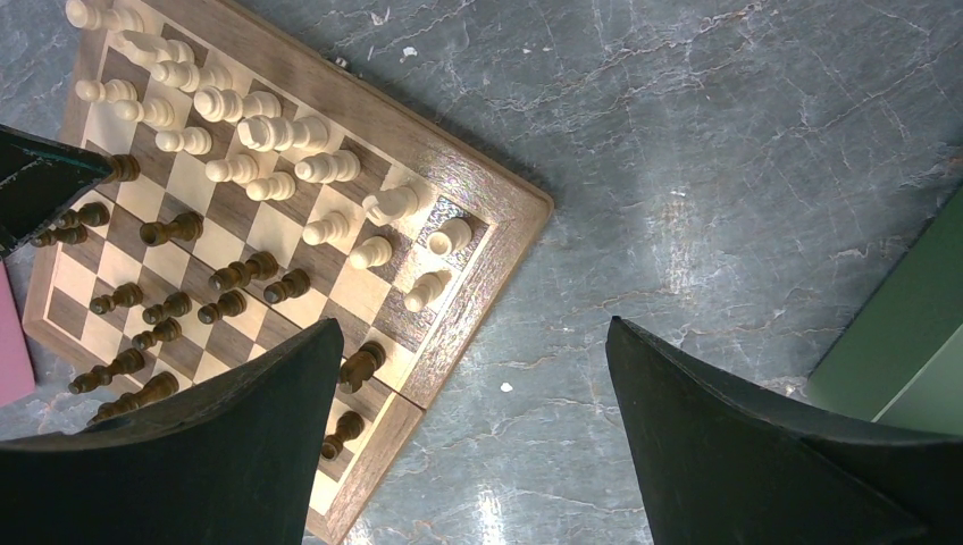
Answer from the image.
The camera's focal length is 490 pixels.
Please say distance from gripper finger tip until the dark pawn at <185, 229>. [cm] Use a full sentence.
The distance separating the dark pawn at <185, 229> from the fingertips is 22.7 cm.

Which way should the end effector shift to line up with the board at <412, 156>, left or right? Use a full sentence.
The lateral correction needed for the board at <412, 156> is to the left.

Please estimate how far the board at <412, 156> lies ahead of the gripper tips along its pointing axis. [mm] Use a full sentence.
In the gripper's forward direction, the gap from the tips to the board at <412, 156> measures 129 mm.

